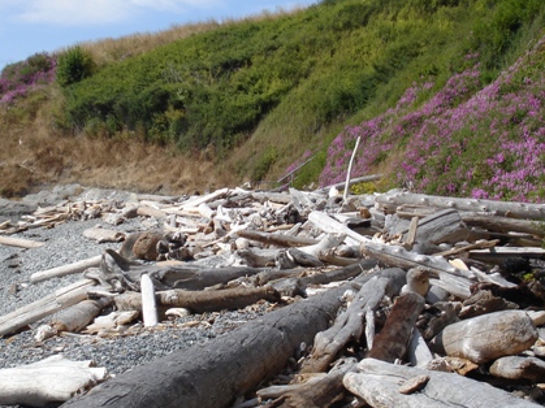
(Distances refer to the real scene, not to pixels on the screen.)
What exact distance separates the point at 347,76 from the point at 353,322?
85.3 ft

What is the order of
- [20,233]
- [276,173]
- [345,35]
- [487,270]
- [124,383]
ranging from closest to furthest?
[124,383] < [487,270] < [20,233] < [276,173] < [345,35]

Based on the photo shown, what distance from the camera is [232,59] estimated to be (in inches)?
1481

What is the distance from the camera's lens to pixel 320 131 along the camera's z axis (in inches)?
1172

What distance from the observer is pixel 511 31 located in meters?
22.5

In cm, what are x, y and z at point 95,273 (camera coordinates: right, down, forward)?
(-237, 93, 953)

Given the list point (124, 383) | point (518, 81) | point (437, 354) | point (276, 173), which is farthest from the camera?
point (276, 173)

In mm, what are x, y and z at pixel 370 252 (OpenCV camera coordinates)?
(1206, 607, 9092)

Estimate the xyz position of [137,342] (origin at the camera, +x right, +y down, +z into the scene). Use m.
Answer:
(-1.30, 1.33, 6.84)

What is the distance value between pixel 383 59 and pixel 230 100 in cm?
817

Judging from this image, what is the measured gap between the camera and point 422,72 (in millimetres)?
25433

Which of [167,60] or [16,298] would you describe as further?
[167,60]

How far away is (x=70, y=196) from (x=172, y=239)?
20568mm

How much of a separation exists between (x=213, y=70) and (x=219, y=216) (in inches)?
926

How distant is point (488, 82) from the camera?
21320mm

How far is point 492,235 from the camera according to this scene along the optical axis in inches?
444

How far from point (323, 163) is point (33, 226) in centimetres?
1001

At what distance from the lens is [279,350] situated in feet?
19.4

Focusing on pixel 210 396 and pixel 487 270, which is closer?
pixel 210 396

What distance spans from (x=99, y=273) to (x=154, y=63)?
106 ft

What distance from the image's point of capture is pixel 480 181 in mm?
15501

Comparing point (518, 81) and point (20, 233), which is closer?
point (518, 81)

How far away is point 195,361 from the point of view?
16.7 ft
